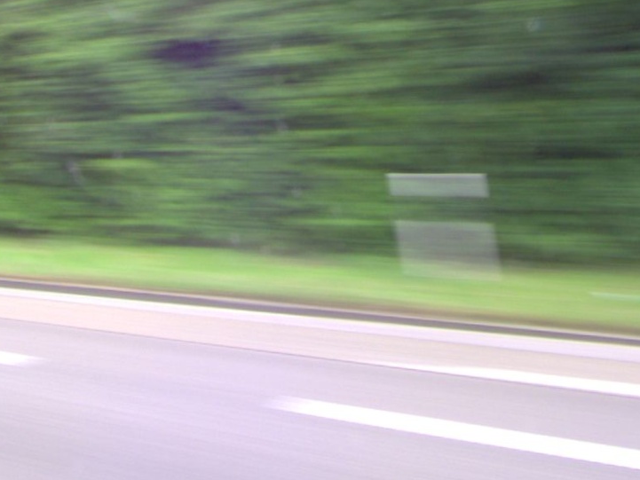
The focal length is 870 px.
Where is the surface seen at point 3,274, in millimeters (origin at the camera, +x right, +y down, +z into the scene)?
(-3991, 441, 10669)

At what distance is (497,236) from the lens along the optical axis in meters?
10.8

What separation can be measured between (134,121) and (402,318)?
6.19 m

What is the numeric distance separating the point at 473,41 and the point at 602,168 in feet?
7.08

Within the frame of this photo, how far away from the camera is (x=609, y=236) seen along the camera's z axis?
10.3 m

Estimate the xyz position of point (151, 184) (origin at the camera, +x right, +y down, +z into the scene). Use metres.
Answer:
(-2.51, -0.77, 12.73)

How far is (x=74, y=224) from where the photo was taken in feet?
43.6

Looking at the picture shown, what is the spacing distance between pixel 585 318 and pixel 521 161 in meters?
3.31

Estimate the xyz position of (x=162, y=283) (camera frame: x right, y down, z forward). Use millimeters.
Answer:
(-1770, 470, 9690)

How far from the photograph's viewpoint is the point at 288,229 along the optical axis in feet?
39.2

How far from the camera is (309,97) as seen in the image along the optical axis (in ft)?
38.7

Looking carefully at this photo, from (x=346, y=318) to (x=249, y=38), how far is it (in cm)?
500

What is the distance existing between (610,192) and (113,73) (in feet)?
23.0

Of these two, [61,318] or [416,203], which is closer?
[61,318]

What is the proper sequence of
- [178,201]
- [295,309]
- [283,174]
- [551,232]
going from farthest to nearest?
[178,201]
[283,174]
[551,232]
[295,309]

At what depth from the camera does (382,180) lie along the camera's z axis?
1135 cm

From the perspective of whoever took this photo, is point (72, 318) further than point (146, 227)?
No

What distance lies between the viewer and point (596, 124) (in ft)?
33.9

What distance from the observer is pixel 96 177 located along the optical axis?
43.5 feet

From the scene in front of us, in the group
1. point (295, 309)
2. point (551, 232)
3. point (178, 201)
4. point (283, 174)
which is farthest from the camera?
point (178, 201)

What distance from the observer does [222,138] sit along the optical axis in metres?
12.9

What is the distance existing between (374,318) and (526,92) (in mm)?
3878
